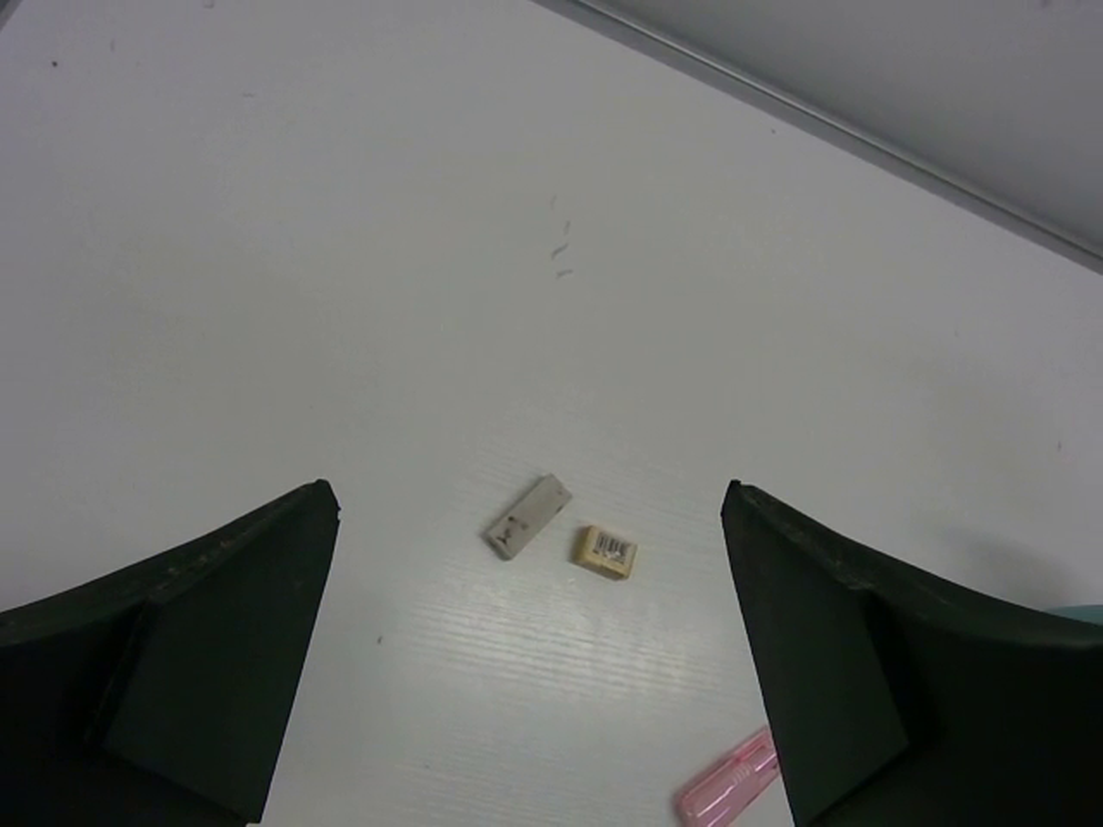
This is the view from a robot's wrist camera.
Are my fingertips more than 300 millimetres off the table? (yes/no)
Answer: No.
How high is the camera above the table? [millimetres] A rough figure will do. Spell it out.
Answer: Three hundred eighty-four millimetres.
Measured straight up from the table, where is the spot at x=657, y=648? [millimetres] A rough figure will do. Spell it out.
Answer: Zero millimetres.
